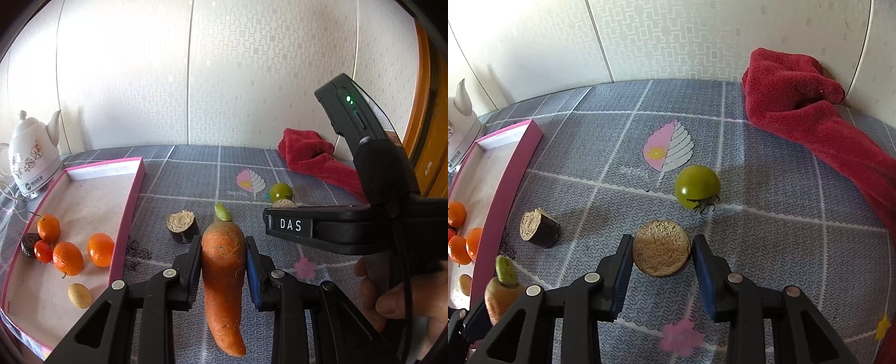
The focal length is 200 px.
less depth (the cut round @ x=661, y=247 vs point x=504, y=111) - The cut round @ x=661, y=247
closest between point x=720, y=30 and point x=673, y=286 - Point x=673, y=286
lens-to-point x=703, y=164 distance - 17.7 centimetres
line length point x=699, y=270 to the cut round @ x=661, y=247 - 2.7 centimetres
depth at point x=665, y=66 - 25.8 centimetres
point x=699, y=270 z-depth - 9.2 centimetres
